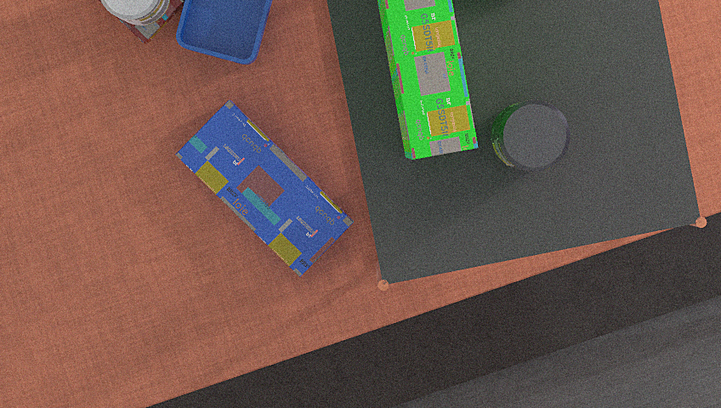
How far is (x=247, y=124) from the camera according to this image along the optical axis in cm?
227.3

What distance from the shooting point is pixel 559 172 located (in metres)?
1.982

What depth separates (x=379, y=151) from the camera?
198.1 centimetres

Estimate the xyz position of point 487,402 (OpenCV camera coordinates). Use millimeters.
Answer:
(168, 263, 2683)

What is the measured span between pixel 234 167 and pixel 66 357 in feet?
0.965

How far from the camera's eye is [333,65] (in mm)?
2306

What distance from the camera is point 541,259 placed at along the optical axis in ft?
7.586

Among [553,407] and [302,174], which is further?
[553,407]

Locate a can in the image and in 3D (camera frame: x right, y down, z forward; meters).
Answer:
(530, 135), at (0.156, -0.063, 1.859)

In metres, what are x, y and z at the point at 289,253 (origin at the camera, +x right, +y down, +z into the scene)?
(-0.080, 0.056, 2.278)

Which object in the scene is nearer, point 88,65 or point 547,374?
point 88,65

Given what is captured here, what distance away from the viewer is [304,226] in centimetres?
227.7

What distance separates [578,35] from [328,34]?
412mm

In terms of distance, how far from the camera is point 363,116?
77.96 inches

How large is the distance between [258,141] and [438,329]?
0.760 metres

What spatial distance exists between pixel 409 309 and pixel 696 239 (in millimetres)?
772

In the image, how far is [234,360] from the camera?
7.599ft

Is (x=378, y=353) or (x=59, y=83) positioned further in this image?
(x=378, y=353)
